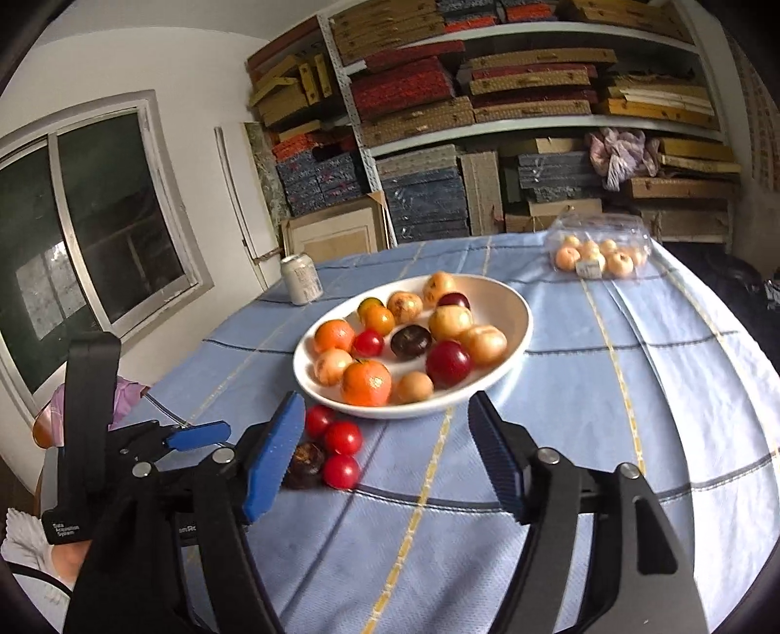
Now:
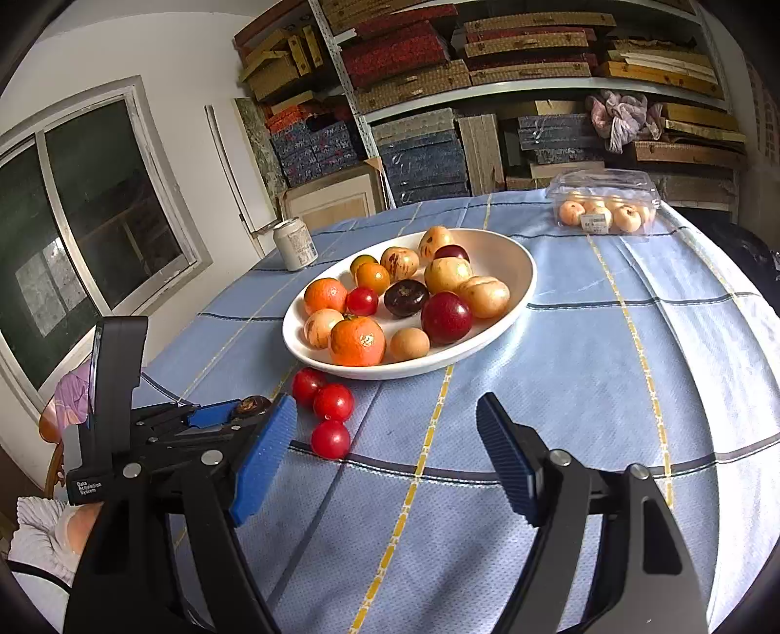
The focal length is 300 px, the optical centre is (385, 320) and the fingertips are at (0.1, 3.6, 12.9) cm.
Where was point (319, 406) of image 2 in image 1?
[330, 441]
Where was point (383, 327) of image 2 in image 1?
[390, 370]
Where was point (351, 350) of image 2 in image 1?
[360, 391]
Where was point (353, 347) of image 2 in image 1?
[363, 388]
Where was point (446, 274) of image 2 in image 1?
[449, 322]
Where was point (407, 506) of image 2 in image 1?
[412, 531]
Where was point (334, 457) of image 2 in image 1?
[343, 487]
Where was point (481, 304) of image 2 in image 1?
[481, 351]
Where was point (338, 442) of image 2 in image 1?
[347, 474]
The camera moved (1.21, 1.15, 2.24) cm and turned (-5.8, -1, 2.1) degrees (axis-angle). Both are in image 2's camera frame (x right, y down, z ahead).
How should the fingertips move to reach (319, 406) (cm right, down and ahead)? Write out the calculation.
In image 1: (330, 441)
Lens distortion: small
Without the rotation = (330, 441) rotated by (5.8, 1, -2.1) degrees = (341, 408)
Shift in x = 341 - 319 = 22 px
Pixels from centre = 341 - 385 = -44 px
Depth = (focal length * move right - pixels from centre * move ahead) / shift = (300 * 1.21 - (-44) * 2.24) / 22 = (363 - (-98.56)) / 22 = 461.56 / 22 = 21.0 cm
Right of the camera ~ -4.8 cm
Down from the camera ~ 6.3 cm
Offset = (right, down, depth) - fingertips = (-4.8, 6.3, 21.0) - (0.1, 3.6, 12.9) = (-4.9, 2.7, 8.1) cm
Between the fingers? no
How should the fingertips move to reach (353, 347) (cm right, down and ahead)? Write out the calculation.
In image 1: (363, 388)
Lens distortion: small
Without the rotation = (363, 388) rotated by (5.8, 1, -2.1) degrees = (371, 357)
Shift in x = 371 - 353 = 18 px
Pixels from centre = 371 - 385 = -14 px
Depth = (focal length * move right - pixels from centre * move ahead) / shift = (300 * 1.21 - (-14) * 2.24) / 18 = (363 - (-31.36)) / 18 = 394.36 / 18 = 21.9 cm
Right of the camera = (x - centre x) * depth / focal length = (353 - 385) * 21.9 / 300 = -2.3 cm
Down from the camera = (y - centre y) * depth / focal length = (347 - 320) * 21.9 / 300 = 2.0 cm
Offset = (right, down, depth) - fingertips = (-2.3, 2.0, 21.9) - (0.1, 3.6, 12.9) = (-2.4, -1.6, 9.0) cm
Between the fingers? no
